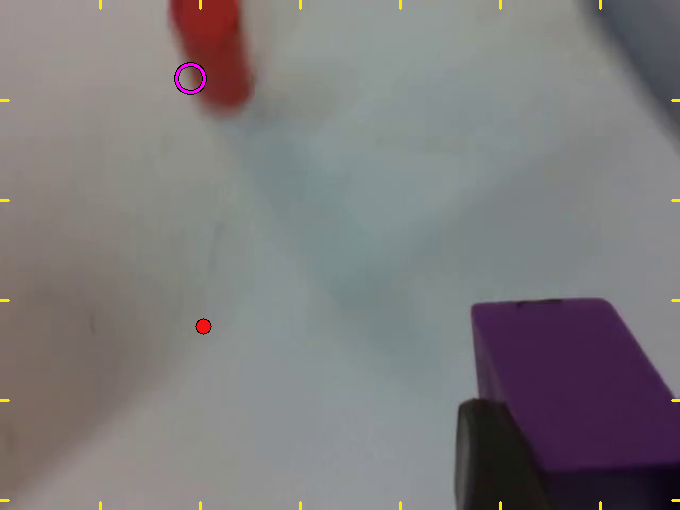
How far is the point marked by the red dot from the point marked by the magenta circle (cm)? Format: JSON {"result_cm": 11.9}
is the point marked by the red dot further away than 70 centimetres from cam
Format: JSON {"result": false}
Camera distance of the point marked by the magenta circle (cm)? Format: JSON {"result_cm": 31.1}
